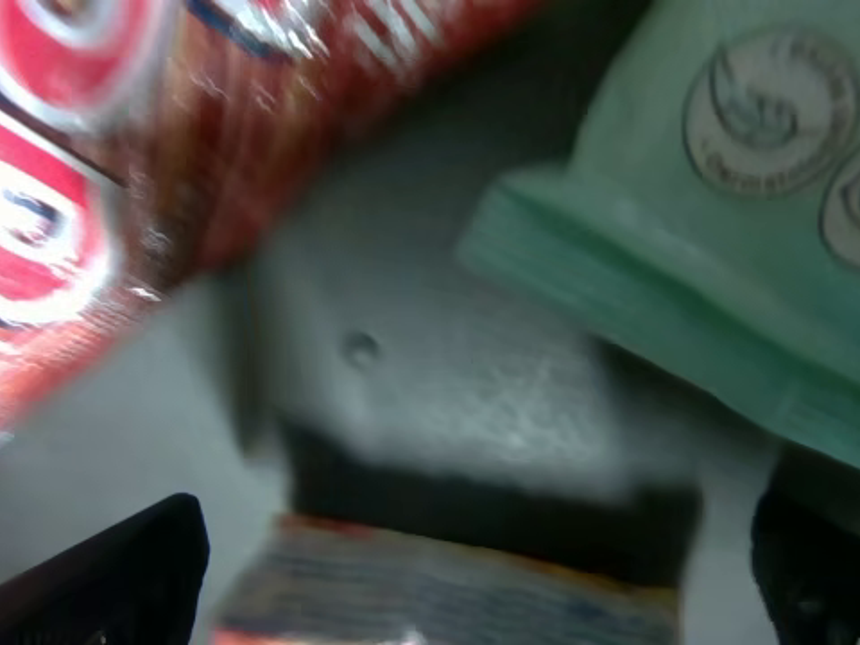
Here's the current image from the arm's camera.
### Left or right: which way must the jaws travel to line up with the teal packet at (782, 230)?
right

